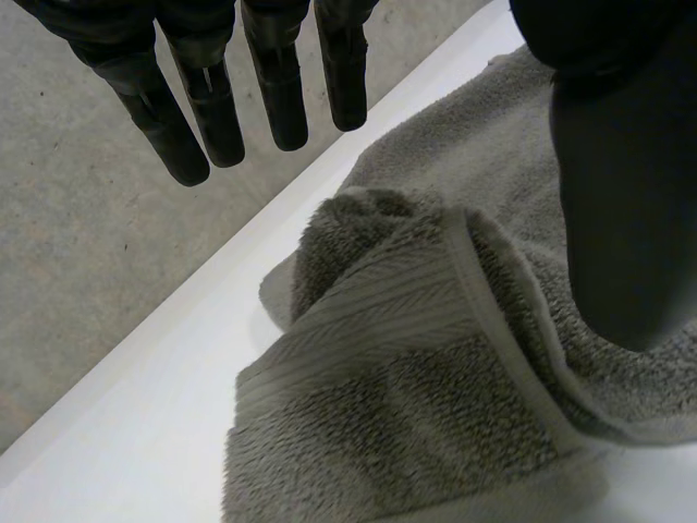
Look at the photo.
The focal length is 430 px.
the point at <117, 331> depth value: 25.9 inches
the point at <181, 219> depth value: 26.8 inches
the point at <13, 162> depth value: 22.3 inches
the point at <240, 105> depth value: 27.5 inches
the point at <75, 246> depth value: 24.2 inches
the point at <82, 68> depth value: 23.1 inches
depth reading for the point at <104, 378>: 22.2 inches
